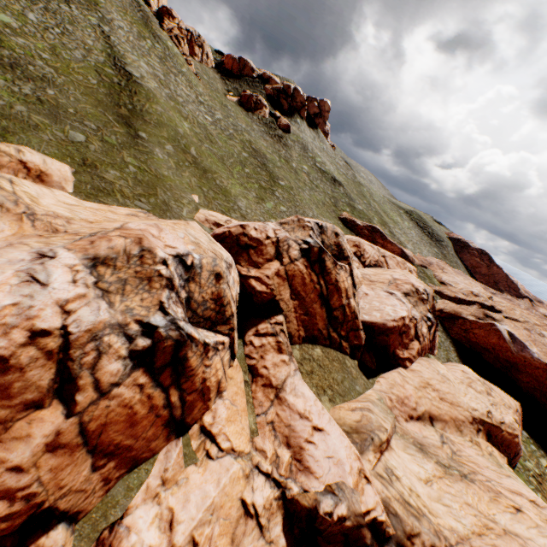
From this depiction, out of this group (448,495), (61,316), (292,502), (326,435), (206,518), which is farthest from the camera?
(448,495)

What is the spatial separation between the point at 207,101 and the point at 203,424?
49.7 m

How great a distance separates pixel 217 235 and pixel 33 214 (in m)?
10.8

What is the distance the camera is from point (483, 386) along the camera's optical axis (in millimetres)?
30297

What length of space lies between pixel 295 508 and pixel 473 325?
39245mm

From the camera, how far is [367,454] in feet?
55.4

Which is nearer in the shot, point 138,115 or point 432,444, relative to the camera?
point 432,444

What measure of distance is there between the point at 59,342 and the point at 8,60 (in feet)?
93.7

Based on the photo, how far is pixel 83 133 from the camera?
76.2ft

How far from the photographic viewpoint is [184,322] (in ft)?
41.2

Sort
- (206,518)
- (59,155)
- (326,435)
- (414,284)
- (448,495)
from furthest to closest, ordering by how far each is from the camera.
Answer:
(414,284)
(59,155)
(448,495)
(326,435)
(206,518)

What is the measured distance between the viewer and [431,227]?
78438 millimetres

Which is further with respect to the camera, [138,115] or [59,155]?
[138,115]

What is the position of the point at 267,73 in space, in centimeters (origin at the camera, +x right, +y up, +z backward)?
(-149, 4674, -6378)

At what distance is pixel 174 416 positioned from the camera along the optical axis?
12883mm

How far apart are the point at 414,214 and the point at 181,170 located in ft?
233

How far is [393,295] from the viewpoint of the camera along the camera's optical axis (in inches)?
1225

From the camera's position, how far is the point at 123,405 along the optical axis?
34.3ft

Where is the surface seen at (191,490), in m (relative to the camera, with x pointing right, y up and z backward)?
(-3.67, -9.65, -12.18)

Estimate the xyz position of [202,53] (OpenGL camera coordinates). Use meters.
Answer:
(-14.58, 44.96, -55.88)

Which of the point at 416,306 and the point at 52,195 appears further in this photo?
the point at 416,306

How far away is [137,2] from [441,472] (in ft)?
239

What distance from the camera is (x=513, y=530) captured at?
16062 millimetres
